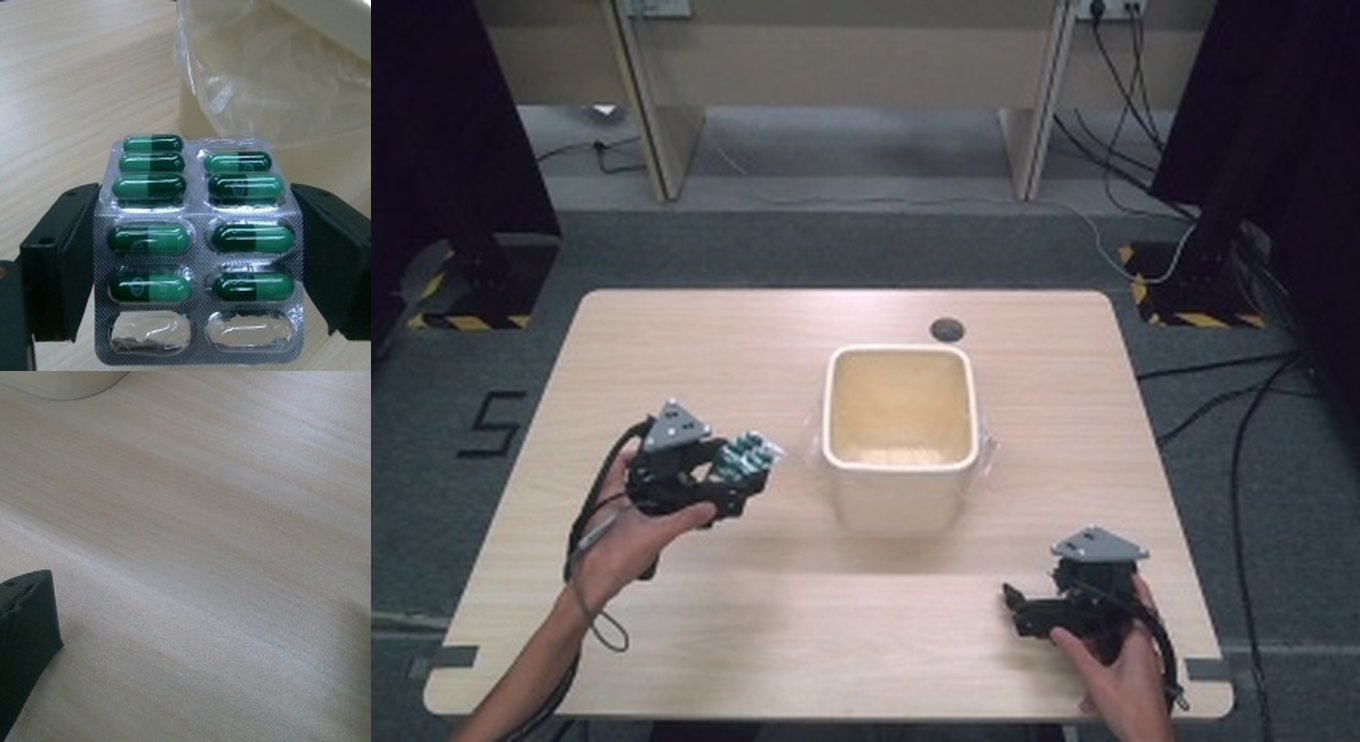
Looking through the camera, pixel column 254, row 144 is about 4.7 inches away.
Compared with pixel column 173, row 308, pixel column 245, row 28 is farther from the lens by 3.4 inches.
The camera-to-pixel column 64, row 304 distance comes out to 2.7 inches.
